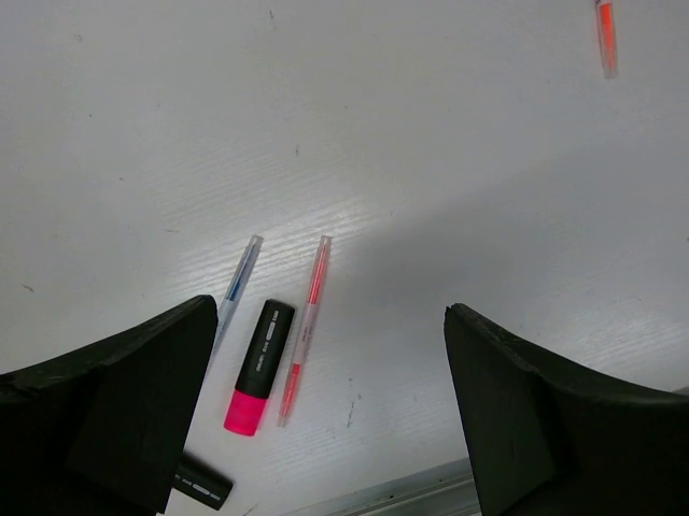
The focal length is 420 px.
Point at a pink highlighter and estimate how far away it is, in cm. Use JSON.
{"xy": [252, 387], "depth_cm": 31.9}
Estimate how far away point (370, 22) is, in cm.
32.2
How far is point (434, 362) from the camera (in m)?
0.331
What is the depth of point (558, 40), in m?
0.318
